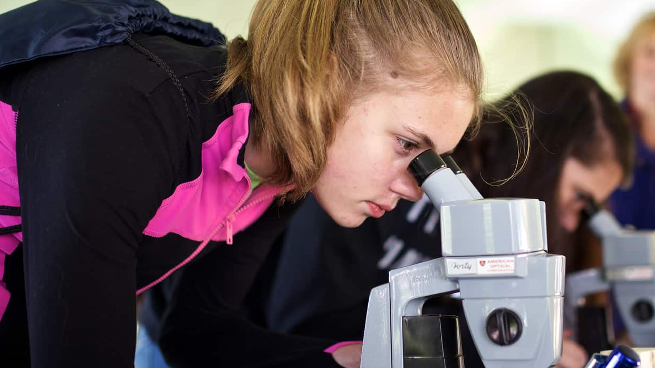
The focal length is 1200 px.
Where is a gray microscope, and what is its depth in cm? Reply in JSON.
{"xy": [628, 279], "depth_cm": 206.4}
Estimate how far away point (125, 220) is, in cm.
135.0
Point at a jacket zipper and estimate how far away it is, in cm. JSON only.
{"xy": [210, 236], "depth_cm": 161.9}
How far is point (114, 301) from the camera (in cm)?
133.7
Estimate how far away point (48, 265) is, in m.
1.311
